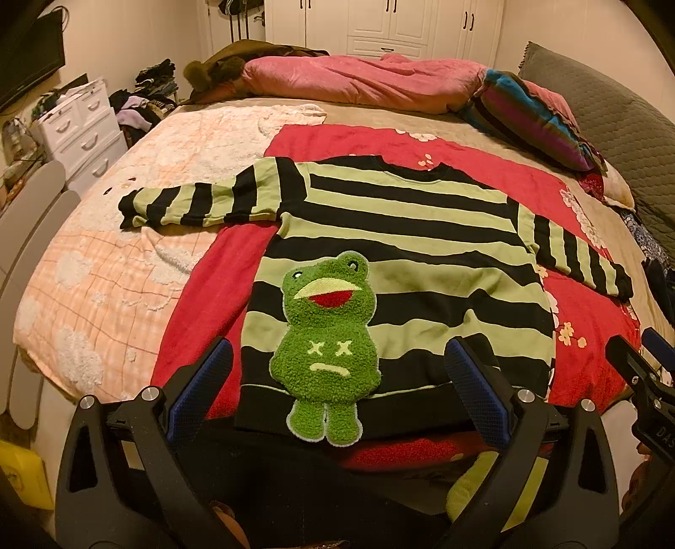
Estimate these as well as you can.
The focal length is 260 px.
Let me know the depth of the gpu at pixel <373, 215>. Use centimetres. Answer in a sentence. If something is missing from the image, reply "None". None
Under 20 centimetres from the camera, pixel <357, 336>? No.
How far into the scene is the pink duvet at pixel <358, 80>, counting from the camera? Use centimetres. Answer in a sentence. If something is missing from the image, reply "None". From where the picture was taken, the pink duvet at pixel <358, 80> is about 72.9 centimetres away.
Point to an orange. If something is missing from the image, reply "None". None
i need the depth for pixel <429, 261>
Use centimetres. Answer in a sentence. Relative to the camera, pixel <429, 261> sits at a depth of 32.0 centimetres.
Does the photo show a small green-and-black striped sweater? Yes.
